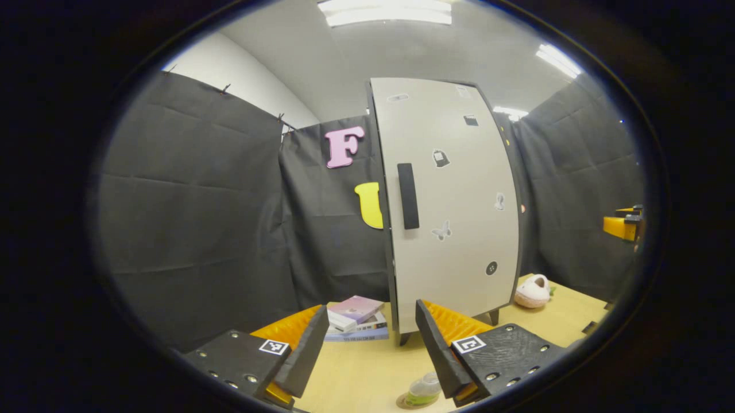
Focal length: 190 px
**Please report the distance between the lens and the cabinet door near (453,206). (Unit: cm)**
39.9 cm

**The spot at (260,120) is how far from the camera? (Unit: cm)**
101.6 cm

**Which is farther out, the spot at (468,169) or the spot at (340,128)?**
the spot at (340,128)

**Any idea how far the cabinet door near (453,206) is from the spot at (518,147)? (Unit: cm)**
121.1 cm

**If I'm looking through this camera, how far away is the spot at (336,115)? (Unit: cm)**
300.3 cm

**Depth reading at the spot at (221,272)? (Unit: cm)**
59.9 cm

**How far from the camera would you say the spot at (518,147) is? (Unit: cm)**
96.7 cm

